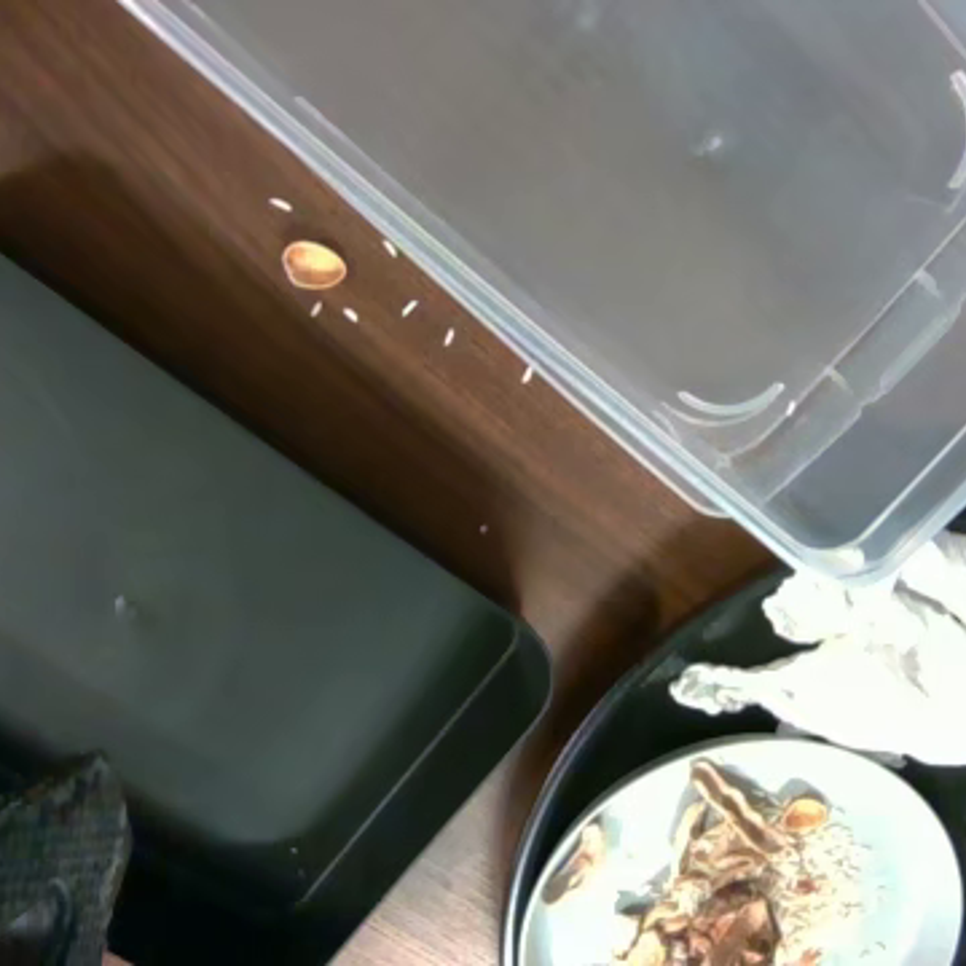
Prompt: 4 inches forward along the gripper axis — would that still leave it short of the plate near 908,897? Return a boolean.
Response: true

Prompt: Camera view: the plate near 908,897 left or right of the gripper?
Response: right

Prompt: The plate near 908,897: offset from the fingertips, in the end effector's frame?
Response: right: 5.9 inches; down: 9.7 inches; forward: 7.1 inches

